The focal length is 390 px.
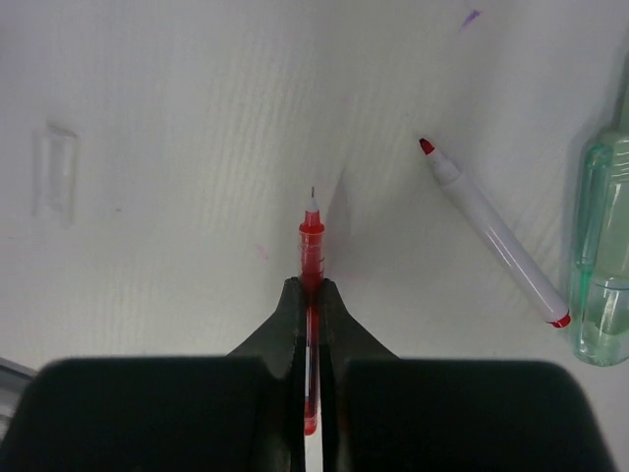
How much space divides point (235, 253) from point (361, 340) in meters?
0.09

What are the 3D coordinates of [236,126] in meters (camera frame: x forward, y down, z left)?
(0.143, -0.042, 0.031)

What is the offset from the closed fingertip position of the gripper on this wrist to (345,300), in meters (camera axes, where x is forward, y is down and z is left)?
(0.015, 0.006, -0.013)

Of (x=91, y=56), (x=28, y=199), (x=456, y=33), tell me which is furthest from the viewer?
(x=28, y=199)

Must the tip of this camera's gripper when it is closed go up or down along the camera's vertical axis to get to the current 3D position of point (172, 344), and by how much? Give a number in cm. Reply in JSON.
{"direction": "down", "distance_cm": 3.4}

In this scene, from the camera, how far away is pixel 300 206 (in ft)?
0.49

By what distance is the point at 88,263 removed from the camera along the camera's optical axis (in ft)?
0.60

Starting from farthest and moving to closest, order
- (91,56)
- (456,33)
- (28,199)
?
(28,199) > (91,56) > (456,33)

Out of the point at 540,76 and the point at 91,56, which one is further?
the point at 91,56

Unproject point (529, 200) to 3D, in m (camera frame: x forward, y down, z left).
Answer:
(0.133, -0.014, -0.073)

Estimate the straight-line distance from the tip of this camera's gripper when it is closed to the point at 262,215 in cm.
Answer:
3.6

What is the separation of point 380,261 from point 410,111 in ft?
0.19

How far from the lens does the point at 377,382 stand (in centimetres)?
3.2

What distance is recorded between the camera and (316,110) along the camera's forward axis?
13.5 cm

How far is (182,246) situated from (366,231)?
81 mm

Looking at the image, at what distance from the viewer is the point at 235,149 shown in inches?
5.77

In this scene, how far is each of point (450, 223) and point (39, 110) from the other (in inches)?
6.70

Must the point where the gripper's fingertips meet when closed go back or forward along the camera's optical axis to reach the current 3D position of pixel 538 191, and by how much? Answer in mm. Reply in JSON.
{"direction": "back", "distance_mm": 18}

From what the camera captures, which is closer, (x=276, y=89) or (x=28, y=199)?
(x=276, y=89)

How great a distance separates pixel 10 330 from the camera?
0.22 meters

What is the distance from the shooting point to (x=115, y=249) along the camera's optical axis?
0.582 ft

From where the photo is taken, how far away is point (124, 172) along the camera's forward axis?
0.16 m

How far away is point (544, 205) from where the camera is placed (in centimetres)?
13.3

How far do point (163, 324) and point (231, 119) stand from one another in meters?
0.11

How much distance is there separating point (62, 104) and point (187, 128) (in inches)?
2.14

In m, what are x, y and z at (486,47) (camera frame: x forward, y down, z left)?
(0.117, -0.059, -0.052)

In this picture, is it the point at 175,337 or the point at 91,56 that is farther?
the point at 175,337
